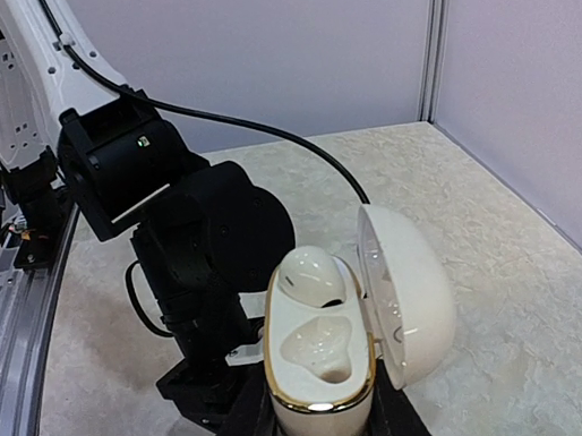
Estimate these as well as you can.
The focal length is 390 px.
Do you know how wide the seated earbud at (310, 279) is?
14 mm
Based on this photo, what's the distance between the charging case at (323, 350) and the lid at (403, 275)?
22 mm
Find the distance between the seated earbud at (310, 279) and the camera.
84 mm
